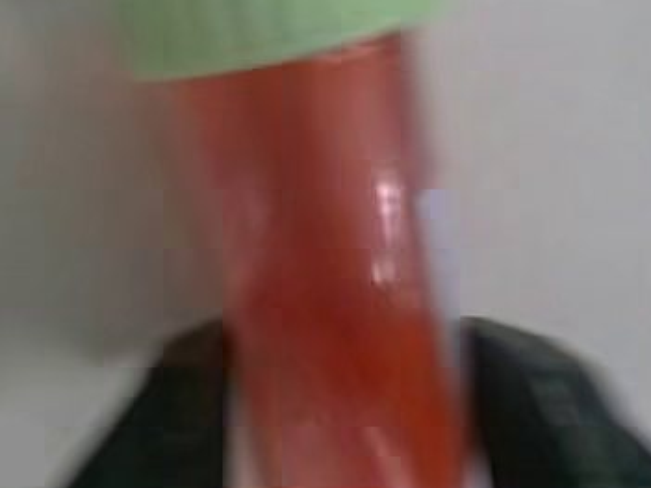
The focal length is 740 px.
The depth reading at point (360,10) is 77 mm.
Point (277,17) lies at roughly 74 mm from the camera.
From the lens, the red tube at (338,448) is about 94 mm away.
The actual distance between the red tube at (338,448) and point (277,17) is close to 54 mm.
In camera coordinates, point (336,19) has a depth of 75 mm.
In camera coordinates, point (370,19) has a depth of 77 mm.
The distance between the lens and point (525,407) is 79 mm.
